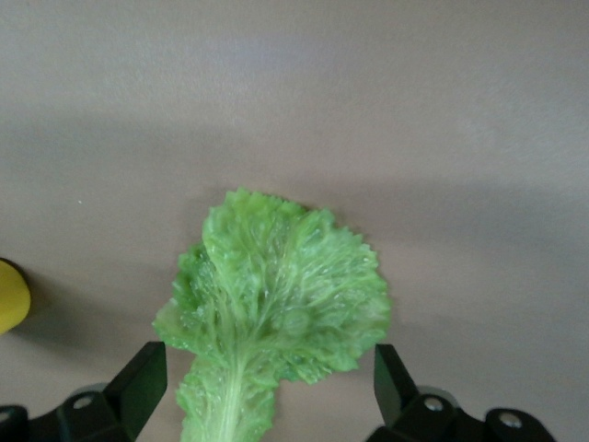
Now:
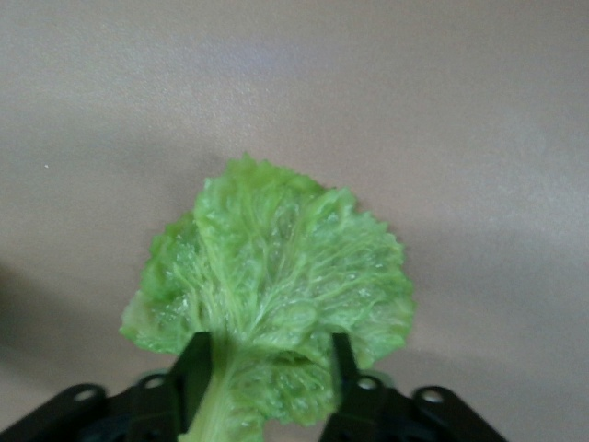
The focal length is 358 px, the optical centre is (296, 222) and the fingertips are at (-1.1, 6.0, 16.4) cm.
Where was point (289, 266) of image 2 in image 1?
[284, 278]
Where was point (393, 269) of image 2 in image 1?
[370, 273]
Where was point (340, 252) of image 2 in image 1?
[325, 263]
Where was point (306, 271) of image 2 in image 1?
[298, 281]
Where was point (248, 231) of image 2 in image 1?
[247, 250]
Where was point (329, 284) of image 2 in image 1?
[319, 292]
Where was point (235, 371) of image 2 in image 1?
[247, 363]
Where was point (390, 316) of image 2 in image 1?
[372, 313]
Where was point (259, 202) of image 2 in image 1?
[256, 225]
